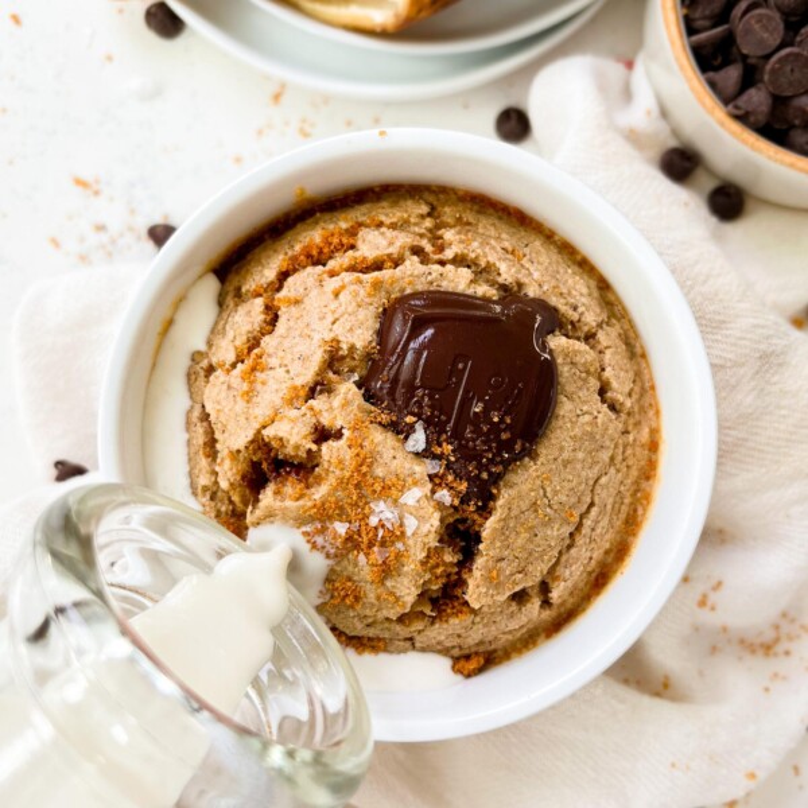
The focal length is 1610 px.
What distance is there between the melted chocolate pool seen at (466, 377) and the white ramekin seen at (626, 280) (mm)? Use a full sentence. The direct distance between the melted chocolate pool seen at (466, 377) and the white ramekin seen at (626, 280) works out to 42 mm.
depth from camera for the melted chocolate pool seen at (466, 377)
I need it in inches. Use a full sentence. The z-distance from the camera to the melted chocolate pool seen at (466, 377) is 10.8 in.
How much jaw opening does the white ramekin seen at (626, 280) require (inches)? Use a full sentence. Measured across, the white ramekin seen at (626, 280) comes to 4.3 in.
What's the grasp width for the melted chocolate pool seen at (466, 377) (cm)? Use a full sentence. Edge to edge, the melted chocolate pool seen at (466, 377) spans 3.4 cm.
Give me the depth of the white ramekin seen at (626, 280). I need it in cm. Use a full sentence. The white ramekin seen at (626, 280) has a depth from the camera of 29.8 cm.
